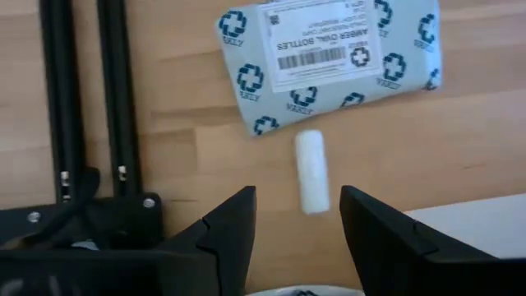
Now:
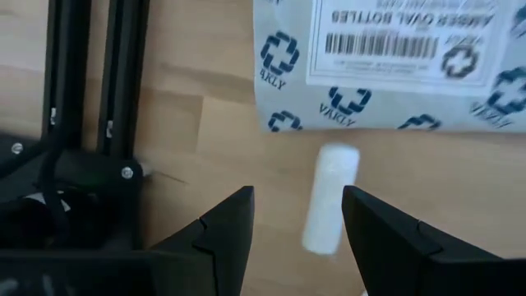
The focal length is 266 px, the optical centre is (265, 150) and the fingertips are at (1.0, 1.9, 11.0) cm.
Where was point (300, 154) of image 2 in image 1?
[281, 147]
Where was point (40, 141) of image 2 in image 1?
[57, 203]
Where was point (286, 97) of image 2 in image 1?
[262, 105]
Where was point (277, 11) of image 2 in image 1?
[242, 51]
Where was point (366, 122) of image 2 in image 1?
[319, 108]
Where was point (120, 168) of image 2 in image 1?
[141, 200]
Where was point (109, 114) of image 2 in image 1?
[120, 162]
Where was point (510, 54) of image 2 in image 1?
[384, 46]
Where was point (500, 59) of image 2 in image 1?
[380, 50]
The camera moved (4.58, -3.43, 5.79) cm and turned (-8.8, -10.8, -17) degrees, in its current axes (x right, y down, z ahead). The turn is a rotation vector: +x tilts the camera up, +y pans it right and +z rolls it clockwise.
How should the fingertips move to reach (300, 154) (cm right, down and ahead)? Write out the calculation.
In image 1: (281, 147)
Lens distortion: small
Corrected for the turn = (281, 147) rotated by (8.8, 10.8, 17) degrees = (339, 118)
Shift in x = 339 - 300 = 39 px
Pixels from centre = 339 - 265 = 74 px
Depth = (focal length * move right - pixels from centre * move ahead) / shift = (266 * 4.58 - 74 * 5.79) / 39 = (1218.28 - 428.46) / 39 = 789.82 / 39 = 20.3 cm
Right of the camera = (x - centre x) * depth / focal length = (300 - 265) * 20.3 / 266 = 2.7 cm
Down from the camera = (y - centre y) * depth / focal length = (154 - 150) * 20.3 / 266 = 0.3 cm
From the fingertips = (right, down, depth) - fingertips = (2.7, 0.3, 20.3) - (1.0, 1.9, 11.0) = (1.7, -1.6, 9.3) cm
Between the fingers? no
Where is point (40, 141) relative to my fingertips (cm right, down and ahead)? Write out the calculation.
In image 1: (57, 203)
Lens distortion: small
Corrected for the turn = (57, 203) rotated by (8.8, 10.8, 17) degrees = (128, 110)
Shift in x = 128 - 40 = 88 px
Pixels from centre = 128 - 265 = -137 px
Depth = (focal length * move right - pixels from centre * move ahead) / shift = (266 * 4.58 - (-137) * 5.79) / 88 = (1218.28 - (-793.23)) / 88 = 2011.51 / 88 = 22.9 cm
Right of the camera ≈ -19.6 cm
Down from the camera ≈ -0.8 cm
From the fingertips = (right, down, depth) - fingertips = (-19.6, -0.8, 22.9) - (1.0, 1.9, 11.0) = (-20.6, -2.7, 11.9) cm
Between the fingers? no
